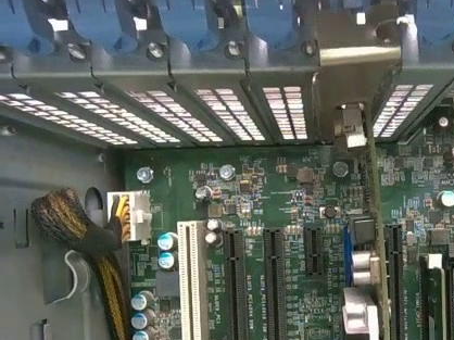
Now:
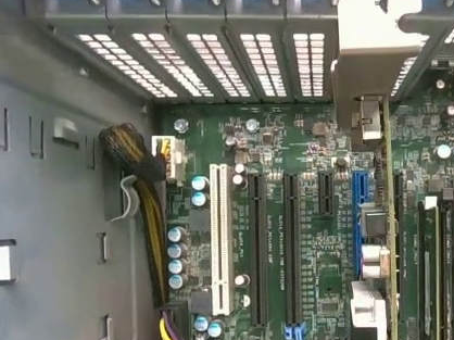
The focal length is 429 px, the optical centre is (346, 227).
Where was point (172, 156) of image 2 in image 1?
[131, 216]
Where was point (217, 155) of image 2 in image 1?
[188, 208]
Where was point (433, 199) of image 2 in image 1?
[438, 257]
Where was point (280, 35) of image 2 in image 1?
[245, 89]
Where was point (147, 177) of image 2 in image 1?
[94, 252]
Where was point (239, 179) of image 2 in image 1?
[212, 237]
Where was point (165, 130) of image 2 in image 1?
[127, 180]
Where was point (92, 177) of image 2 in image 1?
[26, 257]
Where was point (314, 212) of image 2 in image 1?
[300, 270]
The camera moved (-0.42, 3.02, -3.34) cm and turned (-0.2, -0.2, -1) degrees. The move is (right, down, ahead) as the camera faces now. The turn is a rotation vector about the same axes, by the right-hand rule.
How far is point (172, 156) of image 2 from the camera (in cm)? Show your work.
Match in image 1: (131, 216)
Lens distortion: small
Corrected for the turn = (131, 216) rotated by (0.2, 0.2, 1) degrees = (133, 211)
Parallax in y = 211 - 156 = 55 px
Pixels from centre = 211 - 227 = -16 px
Depth = (focal length × move down - pixels from centre × move ahead) / parallax = (429 × 3.02 - (-16) × (-3.34)) / 55 = (1295.58 - 53.44) / 55 = 1242.14 / 55 = 22.6 cm
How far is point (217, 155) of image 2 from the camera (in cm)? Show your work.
Match in image 1: (188, 208)
Lens distortion: small
Corrected for the turn = (188, 208) rotated by (0.2, 0.2, 1) degrees = (190, 204)
Parallax in y = 204 - 155 = 49 px
Pixels from centre = 204 - 227 = -23 px
Depth = (focal length × move down - pixels from centre × move ahead) / parallax = (429 × 3.02 - (-23) × (-3.34)) / 49 = (1295.58 - 76.82) / 49 = 1218.76 / 49 = 24.9 cm
